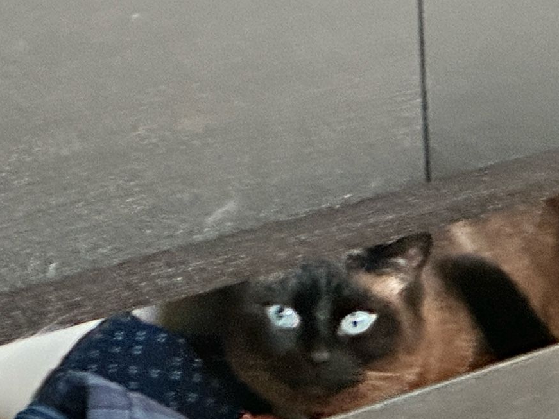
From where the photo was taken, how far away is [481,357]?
197 centimetres

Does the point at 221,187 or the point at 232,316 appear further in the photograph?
the point at 232,316

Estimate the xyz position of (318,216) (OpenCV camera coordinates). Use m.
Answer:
(0.03, 0.01, 1.57)

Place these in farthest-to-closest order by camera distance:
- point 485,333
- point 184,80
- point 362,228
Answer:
1. point 485,333
2. point 362,228
3. point 184,80

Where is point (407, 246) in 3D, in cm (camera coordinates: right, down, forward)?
(12, 3, 187)

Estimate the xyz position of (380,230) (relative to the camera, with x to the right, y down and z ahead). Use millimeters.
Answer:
(83, 17, 1661)

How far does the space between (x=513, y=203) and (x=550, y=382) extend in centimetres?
48

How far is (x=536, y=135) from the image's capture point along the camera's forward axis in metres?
1.61

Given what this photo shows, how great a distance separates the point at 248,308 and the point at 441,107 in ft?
1.31

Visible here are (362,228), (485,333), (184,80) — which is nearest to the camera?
(184,80)

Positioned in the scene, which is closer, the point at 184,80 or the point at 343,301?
the point at 184,80

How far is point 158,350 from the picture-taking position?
1743 millimetres

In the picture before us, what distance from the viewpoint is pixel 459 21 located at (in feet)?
5.04

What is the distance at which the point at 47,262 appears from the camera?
1.33 m

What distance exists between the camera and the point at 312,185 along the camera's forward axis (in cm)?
146

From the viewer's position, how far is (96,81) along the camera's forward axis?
4.37 feet

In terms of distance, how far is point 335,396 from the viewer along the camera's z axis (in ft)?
6.16

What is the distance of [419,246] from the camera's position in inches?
74.0

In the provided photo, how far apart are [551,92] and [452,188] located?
0.12m

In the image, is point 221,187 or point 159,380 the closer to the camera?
point 221,187

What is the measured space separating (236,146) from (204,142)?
0.03m

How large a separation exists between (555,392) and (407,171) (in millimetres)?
299

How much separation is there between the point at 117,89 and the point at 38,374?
0.44m
